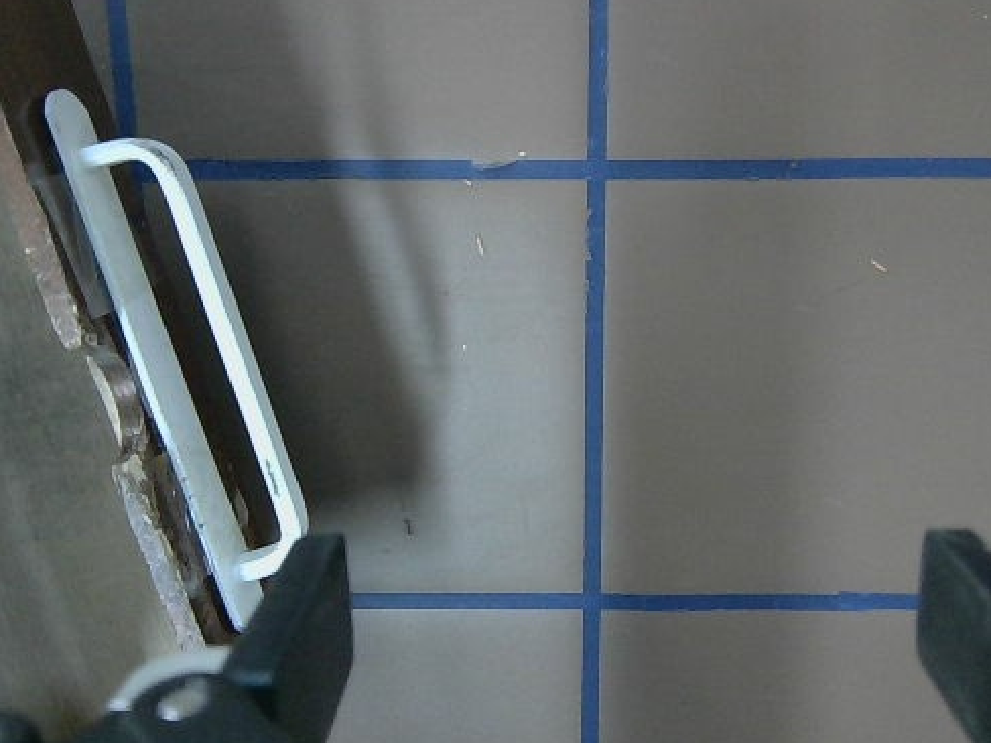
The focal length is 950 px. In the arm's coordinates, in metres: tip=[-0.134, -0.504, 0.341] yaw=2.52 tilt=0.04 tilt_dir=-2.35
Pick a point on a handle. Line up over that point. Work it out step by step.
Handle: pixel (86, 157)
Spot straight below the gripper: (598, 293)
Error right in the image ≈ -0.176 m
Error up in the image ≈ 0.071 m
Image right, in the arm's axes = (cos(yaw), sin(yaw)) = (cos(2.52), sin(2.52)) = (-0.813, 0.582)
Image up, in the arm's axes = (-sin(yaw), cos(yaw)) = (-0.582, -0.813)
Move = error right * image right + error up * image up = -0.176 * (-0.813, 0.582) + 0.071 * (-0.582, -0.813) = (0.102, -0.160) m
New position = tip + move = (-0.134, -0.504) + (0.102, -0.160) = (-0.032, -0.664) m
Length of the move = sqrt(0.102^2 + (-0.160)^2) = 0.190 m
Lined up to begin with (within 0.02 m)? 0.190 >= 0.02, so no
